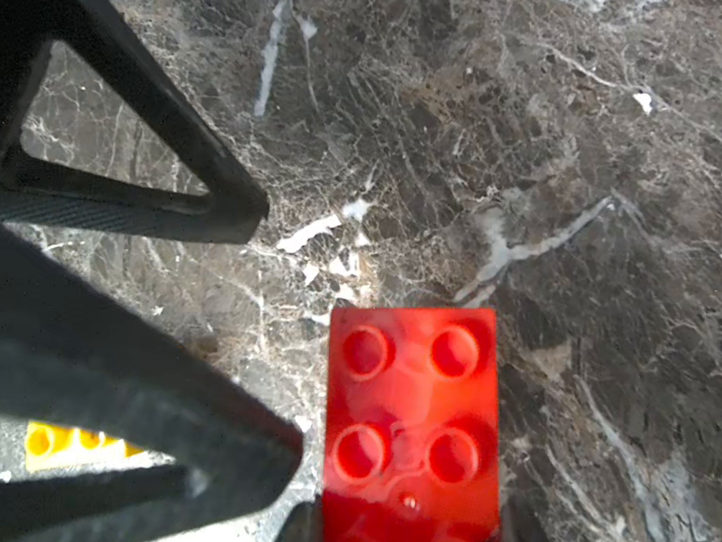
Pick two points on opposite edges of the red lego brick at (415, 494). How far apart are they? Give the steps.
Physical size ≈ 3.0 cm
Opposite edges: (324, 493), (497, 496)
Size in the image = sqrt((497 - 324)^2 + (496 - 493)^2) = 173 px
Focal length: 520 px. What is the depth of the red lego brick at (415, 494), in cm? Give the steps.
Depth = focal length * physical size / size in the image = 520 * 3.0 / 173 = 9.0 cm
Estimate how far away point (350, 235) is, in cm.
20.4
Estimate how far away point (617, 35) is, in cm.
21.2
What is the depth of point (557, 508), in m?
0.179
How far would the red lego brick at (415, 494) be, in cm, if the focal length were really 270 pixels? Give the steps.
Depth = focal length * physical size / size in the image = 270 * 3.0 / 173 = 4.7 cm
